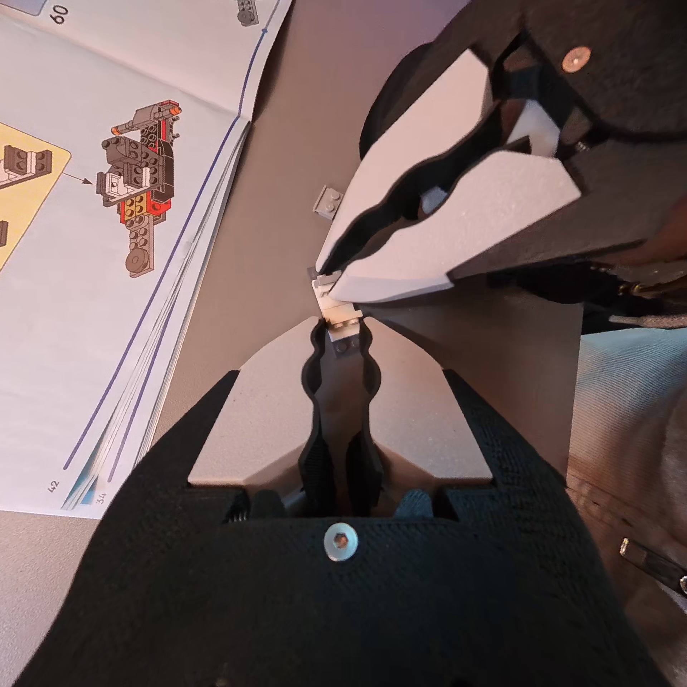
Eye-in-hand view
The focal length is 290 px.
Seen from the camera, the open instruction booklet at <111, 260> lies at a depth of 0.128 m.
Seen from the camera, the point at <52, 319> lies at a depth of 0.119 m.
Seen from the camera, the loose grey plate at <329, 202> lies at a depth of 0.157 m.
Seen from the camera, the small sub-assembly at <345, 340> lies at a depth of 0.146 m.
Seen from the camera, the point at <587, 113> lies at a depth of 0.078 m.
Seen from the camera, the point at <235, 109> lies at a depth of 0.154 m.
